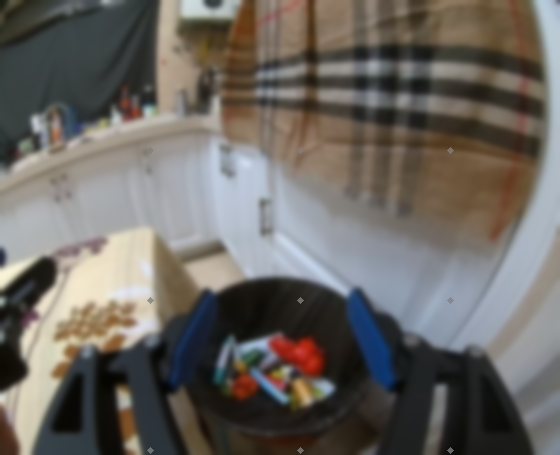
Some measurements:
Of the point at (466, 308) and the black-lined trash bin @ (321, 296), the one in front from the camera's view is the point at (466, 308).
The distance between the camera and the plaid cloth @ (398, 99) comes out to 21 centimeters.
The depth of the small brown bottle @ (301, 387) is 31 centimeters.
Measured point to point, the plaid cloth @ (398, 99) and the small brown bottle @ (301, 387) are 42 centimeters apart.
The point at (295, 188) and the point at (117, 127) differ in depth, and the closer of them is the point at (295, 188).
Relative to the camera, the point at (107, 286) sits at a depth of 27 centimeters.
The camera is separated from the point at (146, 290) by 27 centimeters.
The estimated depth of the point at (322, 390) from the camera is 32 centimeters.
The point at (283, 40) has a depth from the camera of 33 centimeters.
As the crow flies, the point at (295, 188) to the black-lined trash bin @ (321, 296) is 26 centimeters.
